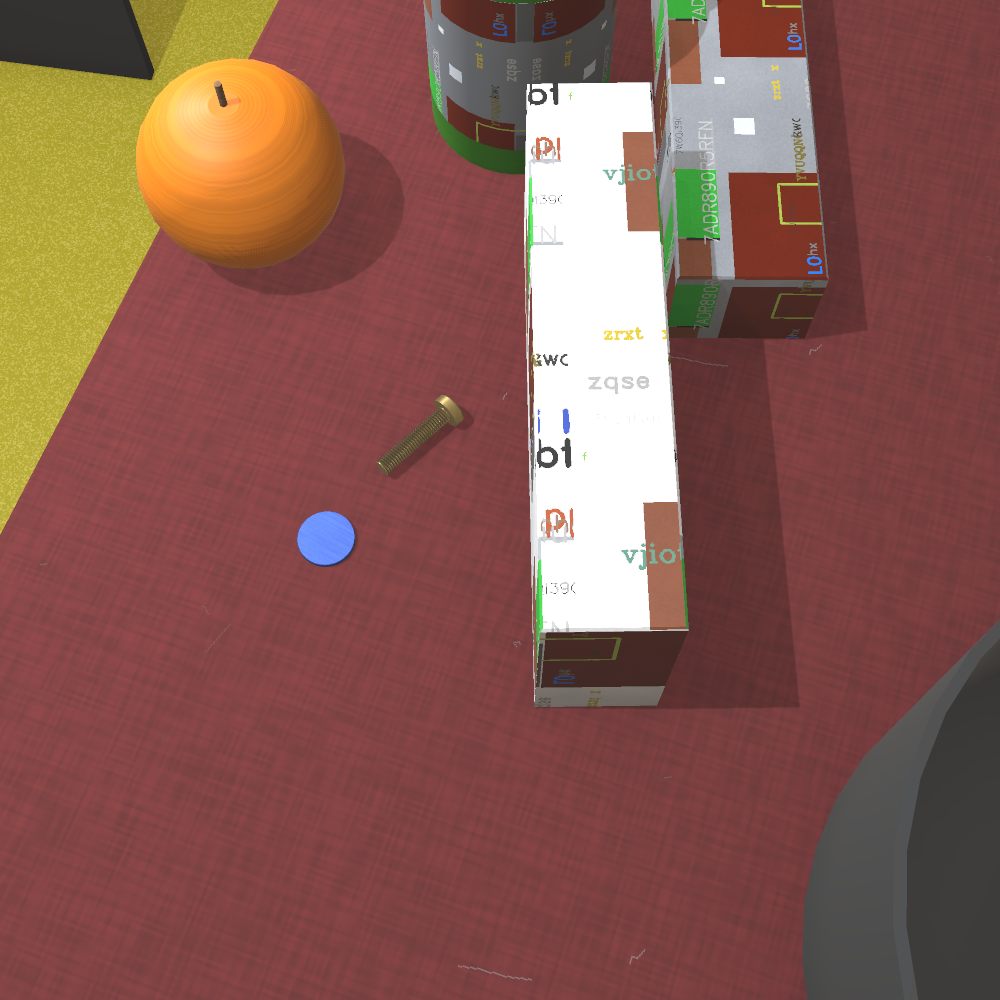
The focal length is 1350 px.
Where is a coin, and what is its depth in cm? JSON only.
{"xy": [326, 539], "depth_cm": 45.6}
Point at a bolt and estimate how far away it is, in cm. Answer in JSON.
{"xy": [422, 433], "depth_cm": 46.4}
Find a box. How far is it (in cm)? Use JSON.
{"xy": [599, 401], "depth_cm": 38.3}
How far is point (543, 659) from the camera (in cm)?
38.3
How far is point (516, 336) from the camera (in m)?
0.49
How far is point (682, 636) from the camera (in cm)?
36.4
